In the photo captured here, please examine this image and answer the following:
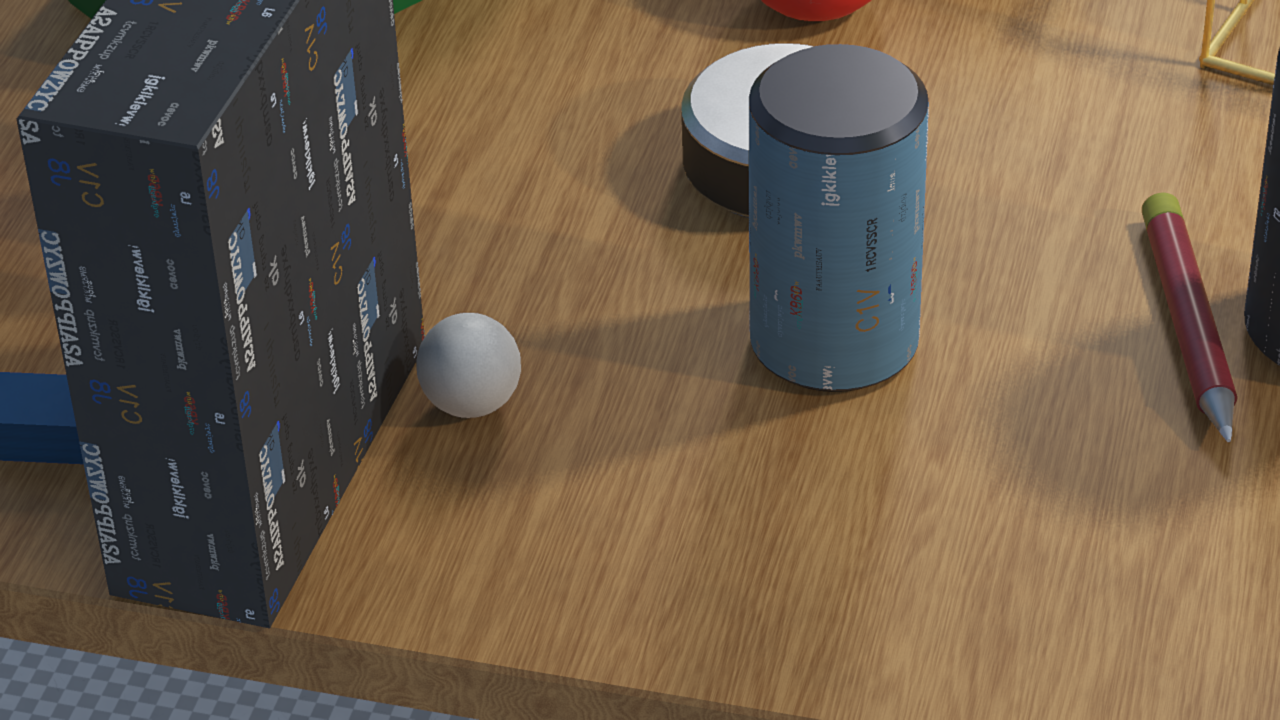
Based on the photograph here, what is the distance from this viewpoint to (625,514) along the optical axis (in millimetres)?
1157

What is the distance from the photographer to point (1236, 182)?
4.257 feet

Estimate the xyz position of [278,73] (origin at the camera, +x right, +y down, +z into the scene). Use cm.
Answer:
(-11.9, -9.4, 103.1)

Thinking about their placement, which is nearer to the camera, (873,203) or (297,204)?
(297,204)

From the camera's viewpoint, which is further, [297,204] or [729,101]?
[729,101]

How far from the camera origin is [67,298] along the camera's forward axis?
3.406 feet

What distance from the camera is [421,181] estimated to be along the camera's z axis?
1313 millimetres

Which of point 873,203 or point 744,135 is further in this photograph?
point 744,135

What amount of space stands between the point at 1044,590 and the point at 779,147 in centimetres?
18.6

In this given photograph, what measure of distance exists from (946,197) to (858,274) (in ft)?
0.47

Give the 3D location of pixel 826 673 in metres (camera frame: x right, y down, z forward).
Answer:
(0.065, 0.109, 1.094)

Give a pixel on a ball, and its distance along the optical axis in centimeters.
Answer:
(468, 365), 117.3 centimeters

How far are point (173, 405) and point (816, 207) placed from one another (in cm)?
24.8

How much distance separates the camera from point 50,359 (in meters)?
1.23

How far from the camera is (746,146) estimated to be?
126.7 centimetres

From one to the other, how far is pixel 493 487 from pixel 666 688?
122mm

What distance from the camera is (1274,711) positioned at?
1075 mm

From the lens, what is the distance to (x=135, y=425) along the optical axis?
3.506ft

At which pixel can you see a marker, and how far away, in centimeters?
(1190, 311), 121.3 centimeters
